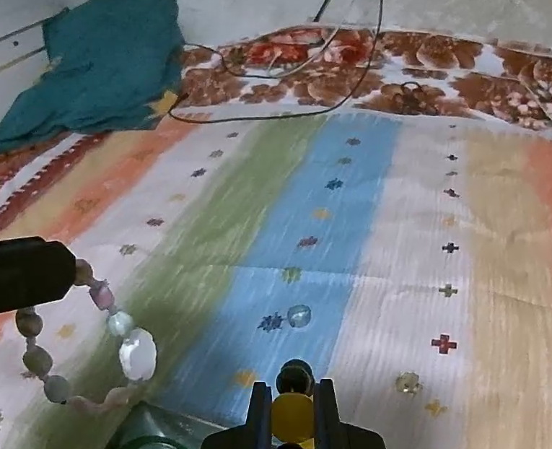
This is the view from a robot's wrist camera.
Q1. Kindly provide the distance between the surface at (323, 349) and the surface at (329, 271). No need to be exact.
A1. 9 cm

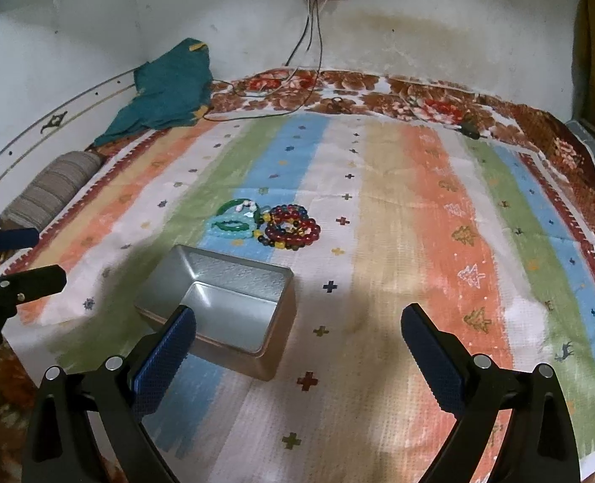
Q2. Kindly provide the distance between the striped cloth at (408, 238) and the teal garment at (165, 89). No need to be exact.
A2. 99 cm

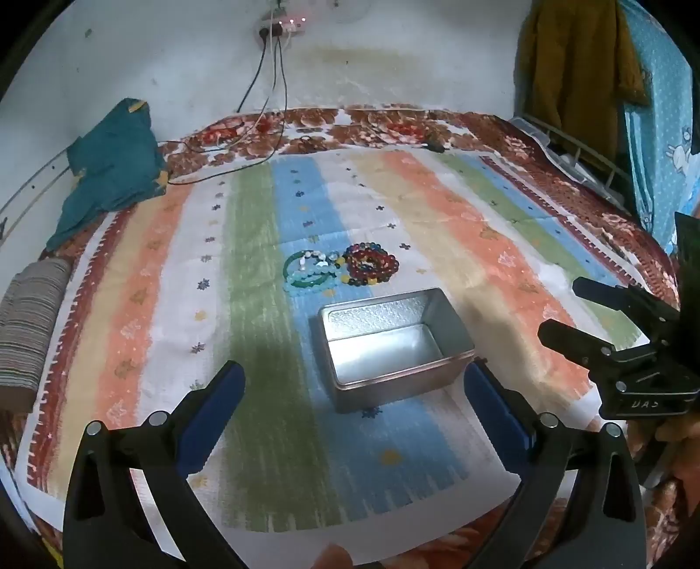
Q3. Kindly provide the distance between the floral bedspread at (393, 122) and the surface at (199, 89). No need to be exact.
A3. 76 cm

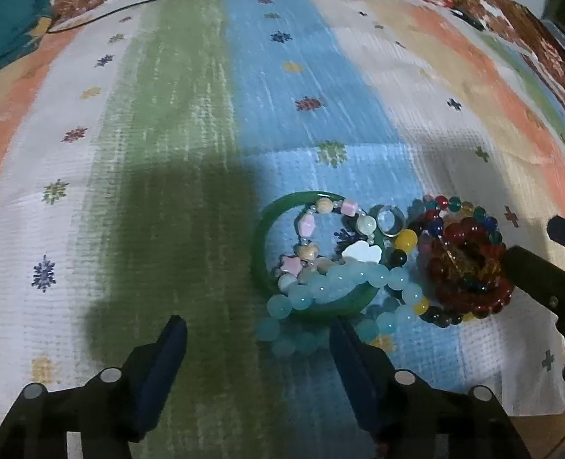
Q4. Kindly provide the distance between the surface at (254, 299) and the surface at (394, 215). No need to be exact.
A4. 10 cm

